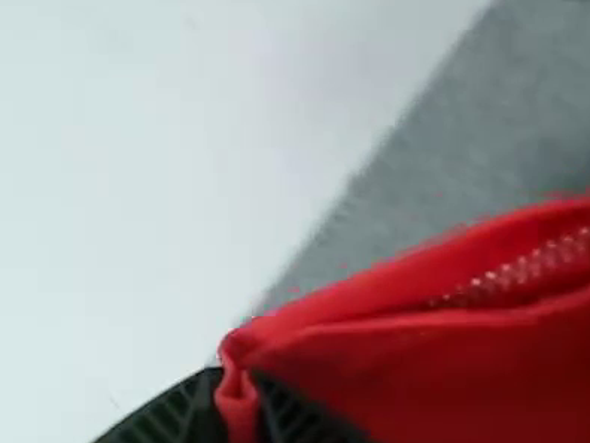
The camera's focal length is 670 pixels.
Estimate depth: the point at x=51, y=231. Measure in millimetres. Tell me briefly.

The estimated depth of the point at x=51, y=231 from the camera is 321 mm.

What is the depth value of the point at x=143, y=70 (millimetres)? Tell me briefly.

The camera is separated from the point at x=143, y=70 by 301 mm.

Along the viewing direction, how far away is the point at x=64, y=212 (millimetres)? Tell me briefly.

The point at x=64, y=212 lies at roughly 318 mm from the camera.

